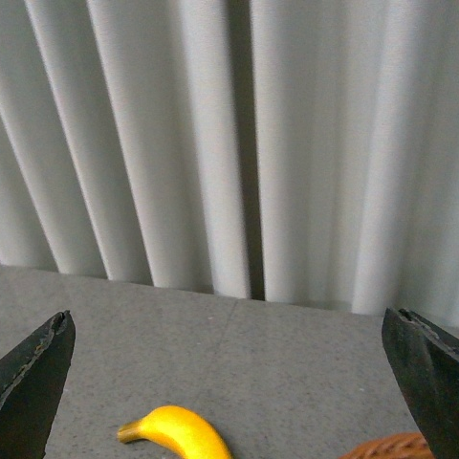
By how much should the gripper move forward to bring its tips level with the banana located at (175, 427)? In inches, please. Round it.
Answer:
About 5 inches.
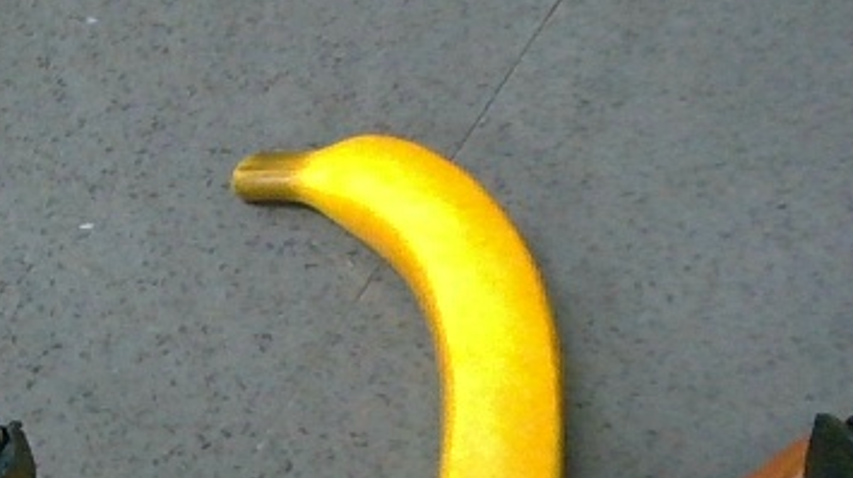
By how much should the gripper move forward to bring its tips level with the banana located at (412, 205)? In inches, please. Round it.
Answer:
About 8 inches.
